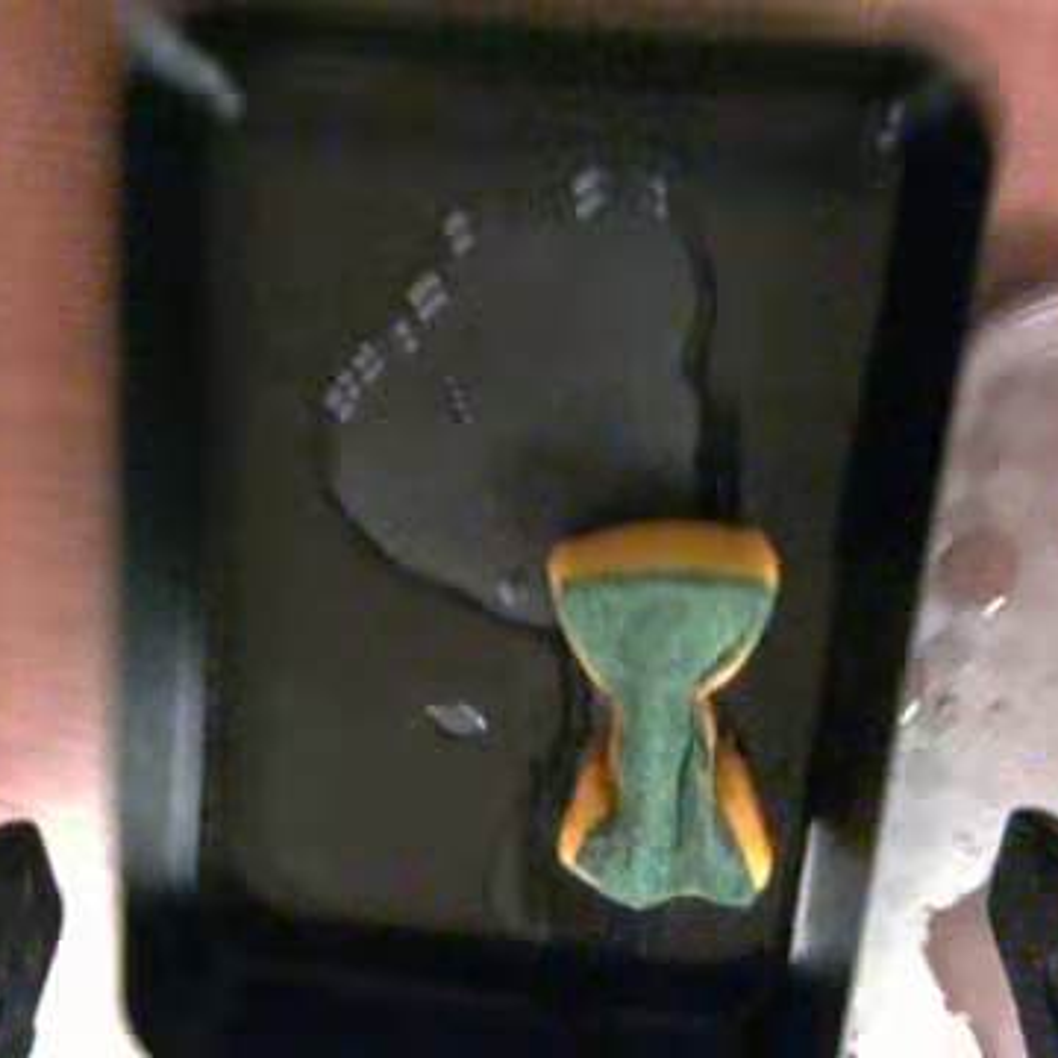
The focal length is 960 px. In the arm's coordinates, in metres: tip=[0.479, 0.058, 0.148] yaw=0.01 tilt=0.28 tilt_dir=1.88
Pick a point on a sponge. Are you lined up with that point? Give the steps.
Sponge: at (662, 586)
Spot straight below the gripper: (576, 569)
Gap right in the image ≈ 0.020 m
Gap up in the image ≈ -0.001 m
Image right, in the arm's axes = (cos(yaw), sin(yaw)) = (cos(0.01), sin(0.01)) = (1.000, 0.010)
Image up, in the arm's axes = (-sin(yaw), cos(yaw)) = (-0.010, 1.000)
Move = gap right * image right + gap up * image up = 0.020 * (1.000, 0.010) + (-0.001) * (-0.010, 1.000) = (0.020, -0.001) m
Goal = tip + move = (0.479, 0.058) + (0.020, -0.001) = (0.499, 0.057) m
Length of the move = sqrt(0.020^2 + (-0.001)^2) = 0.02002 m
Lined up (within 0.02 m)? 0.02002 >= 0.02, so no
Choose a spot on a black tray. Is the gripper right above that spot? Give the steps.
Black tray: at (357, 909)
Spot straight below the gripper: (576, 569)
Gap right in the image ≈ -0.063 m
Gap up in the image ≈ -0.109 m
Image right, in the arm's axes = (cos(yaw), sin(yaw)) = (cos(0.01), sin(0.01)) = (1.000, 0.010)
Image up, in the arm's axes = (-sin(yaw), cos(yaw)) = (-0.010, 1.000)
Move = gap right * image right + gap up * image up = -0.063 * (1.000, 0.010) + (-0.109) * (-0.010, 1.000) = (-0.062, -0.110) m
Goal = tip + move = (0.479, 0.058) + (-0.062, -0.110) = (0.417, -0.052) m
Length of the move = sqrt((-0.062)^2 + (-0.110)^2) = 0.126 m
Lined up (within 0.02 m)? 0.126 >= 0.02, so no
